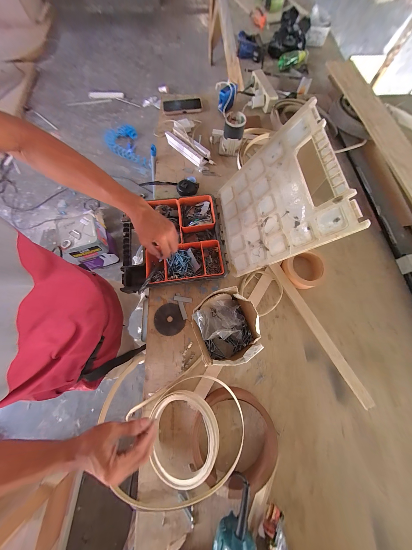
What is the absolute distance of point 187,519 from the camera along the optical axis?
378 mm

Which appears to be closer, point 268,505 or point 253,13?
point 268,505

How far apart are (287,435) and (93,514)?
1.357m

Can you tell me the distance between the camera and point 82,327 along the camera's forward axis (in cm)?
36.8

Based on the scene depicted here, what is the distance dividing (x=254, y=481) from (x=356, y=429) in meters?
0.275

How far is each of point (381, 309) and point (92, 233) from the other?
1416 millimetres

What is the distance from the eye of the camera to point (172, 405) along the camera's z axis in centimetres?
44.2

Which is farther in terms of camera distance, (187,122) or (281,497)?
(187,122)

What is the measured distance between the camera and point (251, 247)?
0.464 m

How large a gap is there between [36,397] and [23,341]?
0.514 ft

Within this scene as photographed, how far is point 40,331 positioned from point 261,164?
22.79 inches

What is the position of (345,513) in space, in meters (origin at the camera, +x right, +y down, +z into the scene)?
(0.301, 0.515, 0.378)

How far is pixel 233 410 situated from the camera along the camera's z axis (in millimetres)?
438

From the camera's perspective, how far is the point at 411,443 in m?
0.411

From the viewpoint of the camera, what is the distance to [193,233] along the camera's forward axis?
0.569 metres

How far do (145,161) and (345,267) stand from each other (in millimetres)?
1861

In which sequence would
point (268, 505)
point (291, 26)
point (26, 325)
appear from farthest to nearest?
point (291, 26) → point (268, 505) → point (26, 325)

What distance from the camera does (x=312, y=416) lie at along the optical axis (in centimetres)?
43.4

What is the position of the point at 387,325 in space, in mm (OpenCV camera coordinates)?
(507, 140, 488)

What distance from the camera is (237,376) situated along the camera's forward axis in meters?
0.460

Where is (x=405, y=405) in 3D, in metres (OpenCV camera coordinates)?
(0.491, 0.320, 0.430)

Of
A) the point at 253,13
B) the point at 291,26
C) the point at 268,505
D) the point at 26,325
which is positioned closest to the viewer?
the point at 26,325
